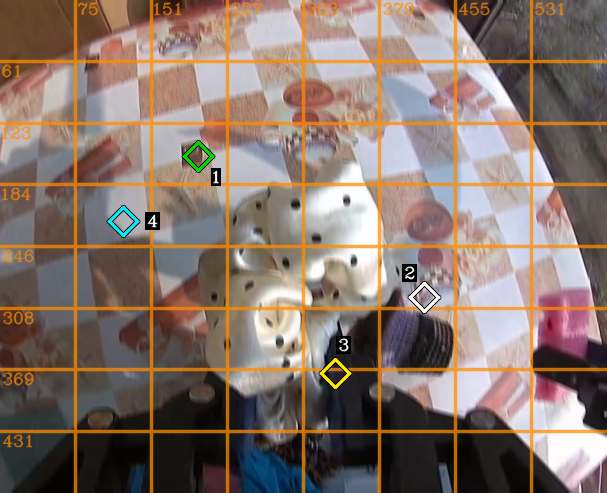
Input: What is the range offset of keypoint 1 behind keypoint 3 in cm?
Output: 20.5 cm
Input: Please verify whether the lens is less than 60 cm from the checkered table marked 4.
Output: yes
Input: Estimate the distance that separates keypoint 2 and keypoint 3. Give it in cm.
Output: 21.7 cm
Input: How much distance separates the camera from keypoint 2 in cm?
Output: 28.0 cm
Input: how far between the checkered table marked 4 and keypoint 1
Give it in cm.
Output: 9.1 cm
